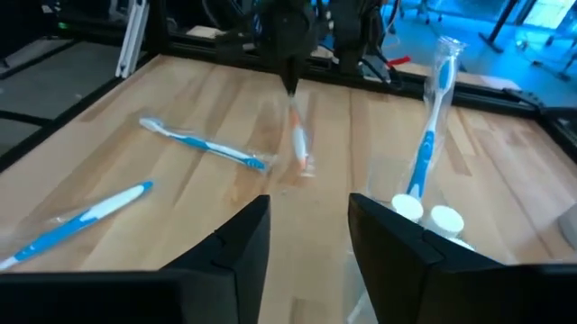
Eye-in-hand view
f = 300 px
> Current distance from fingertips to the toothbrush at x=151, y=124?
0.339 m
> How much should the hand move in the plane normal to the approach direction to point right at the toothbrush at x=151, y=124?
left by 0.189 m; down by 0.036 m
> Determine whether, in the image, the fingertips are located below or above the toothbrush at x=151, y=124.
below
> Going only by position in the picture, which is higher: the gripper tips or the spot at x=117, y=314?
the gripper tips
